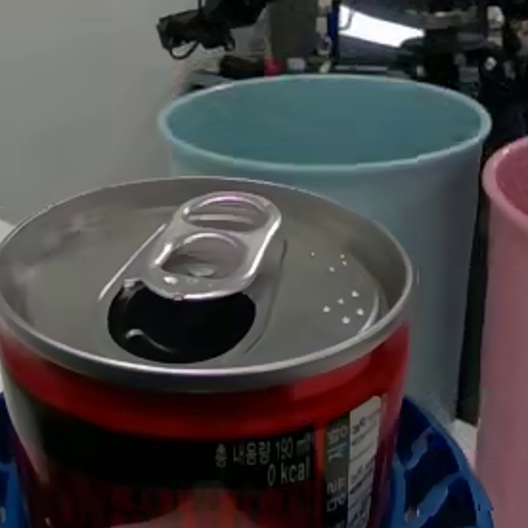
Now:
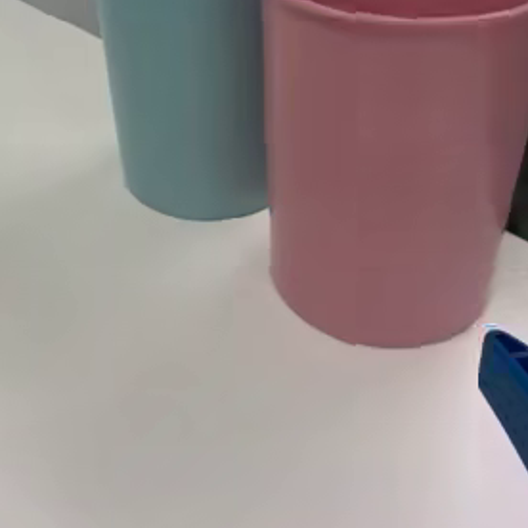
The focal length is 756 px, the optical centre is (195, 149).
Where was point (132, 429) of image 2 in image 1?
out of view
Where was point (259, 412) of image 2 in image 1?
out of view
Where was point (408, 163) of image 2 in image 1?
out of view
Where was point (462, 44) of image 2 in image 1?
out of view
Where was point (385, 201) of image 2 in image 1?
out of view
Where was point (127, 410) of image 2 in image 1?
out of view
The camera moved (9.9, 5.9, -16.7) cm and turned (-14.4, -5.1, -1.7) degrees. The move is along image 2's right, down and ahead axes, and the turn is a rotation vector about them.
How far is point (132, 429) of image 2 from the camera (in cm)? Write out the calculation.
Match in image 1: out of view, so can't triangulate
Depth ≈ 42.8 cm
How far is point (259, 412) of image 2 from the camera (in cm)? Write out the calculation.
Match in image 1: out of view, so can't triangulate
Depth ≈ 43.3 cm
